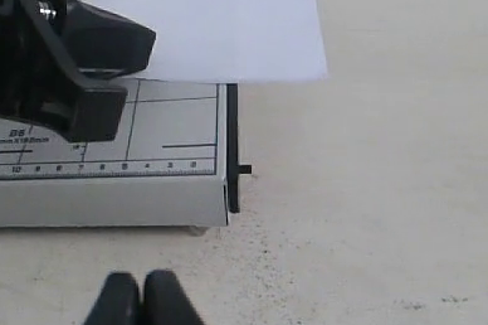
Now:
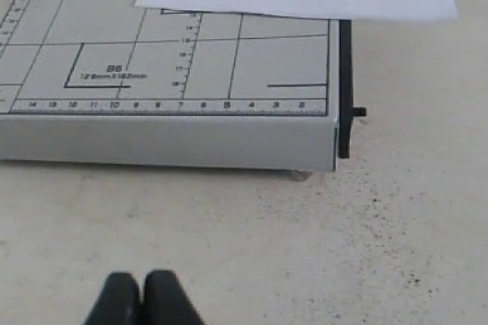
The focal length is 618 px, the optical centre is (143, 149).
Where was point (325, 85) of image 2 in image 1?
[214, 144]
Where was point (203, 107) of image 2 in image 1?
[102, 169]
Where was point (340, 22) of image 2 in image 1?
[227, 85]
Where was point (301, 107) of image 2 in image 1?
[192, 167]
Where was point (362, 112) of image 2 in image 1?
[248, 169]
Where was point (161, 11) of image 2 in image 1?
hidden
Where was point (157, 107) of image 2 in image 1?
[58, 170]
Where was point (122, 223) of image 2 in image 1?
[27, 287]
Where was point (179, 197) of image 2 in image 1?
[83, 257]
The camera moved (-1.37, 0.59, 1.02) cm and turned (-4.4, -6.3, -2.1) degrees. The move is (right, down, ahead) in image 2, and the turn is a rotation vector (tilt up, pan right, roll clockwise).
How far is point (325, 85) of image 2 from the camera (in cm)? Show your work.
Same point in image 1: (214, 144)
Lens distortion: small
Without the rotation = (214, 144) rotated by (4.4, 6.3, 2.1) degrees = (285, 100)
Shift in x = 285 − 325 = -40 px
Pixels from centre = 285 − 143 = 142 px
Depth = (focal length × move right − pixels from centre × move ahead) / shift = (618 × (-1.37) − 142 × 1.02) / (-40) = (-846.66 − 144.84) / (-40) = -991.5 / (-40) = 24.8 cm
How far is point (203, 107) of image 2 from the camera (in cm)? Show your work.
Same point in image 1: (102, 169)
Lens distortion: small
Without the rotation = (102, 169) rotated by (4.4, 6.3, 2.1) degrees = (170, 121)
Shift in x = 170 − 203 = -33 px
Pixels from centre = 170 − 143 = 27 px
Depth = (focal length × move right − pixels from centre × move ahead) / shift = (618 × (-1.37) − 27 × 1.02) / (-33) = (-846.66 − 27.54) / (-33) = -874.2 / (-33) = 26.5 cm
